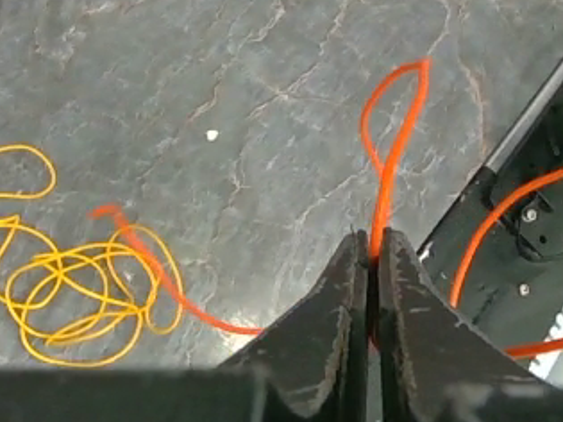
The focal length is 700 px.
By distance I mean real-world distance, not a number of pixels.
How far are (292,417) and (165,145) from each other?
39.7 cm

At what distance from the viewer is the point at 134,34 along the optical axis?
1.437 ft

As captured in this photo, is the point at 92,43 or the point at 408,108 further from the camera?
the point at 408,108

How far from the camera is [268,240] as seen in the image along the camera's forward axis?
43.9 cm

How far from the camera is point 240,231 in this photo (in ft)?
1.425

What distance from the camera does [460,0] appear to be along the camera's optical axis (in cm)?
52.9

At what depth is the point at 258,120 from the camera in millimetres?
453

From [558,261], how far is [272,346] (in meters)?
0.461

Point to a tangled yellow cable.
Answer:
(33, 272)

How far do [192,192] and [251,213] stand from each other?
3.8 cm

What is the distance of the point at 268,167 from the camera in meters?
0.449

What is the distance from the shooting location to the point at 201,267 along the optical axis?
423mm

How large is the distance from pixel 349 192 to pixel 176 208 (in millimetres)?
113

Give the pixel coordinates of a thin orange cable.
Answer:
(399, 93)

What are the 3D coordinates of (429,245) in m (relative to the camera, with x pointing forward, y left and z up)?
(0.474, -0.102, -0.024)

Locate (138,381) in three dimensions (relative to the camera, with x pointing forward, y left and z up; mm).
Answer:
(36, 7, -8)

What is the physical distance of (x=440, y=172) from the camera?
49.0cm

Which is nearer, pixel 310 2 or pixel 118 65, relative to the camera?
pixel 118 65

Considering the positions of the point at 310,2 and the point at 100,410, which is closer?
the point at 100,410
